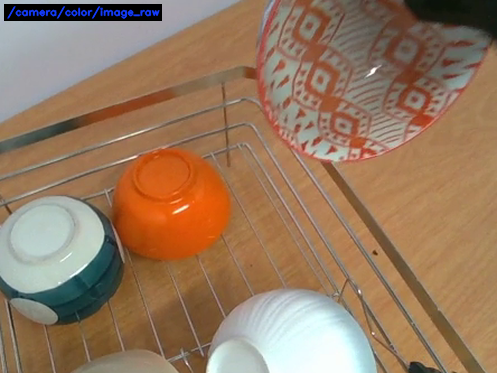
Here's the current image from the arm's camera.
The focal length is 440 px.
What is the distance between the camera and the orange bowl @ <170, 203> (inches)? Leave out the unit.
15.0

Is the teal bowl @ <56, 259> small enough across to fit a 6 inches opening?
Yes.

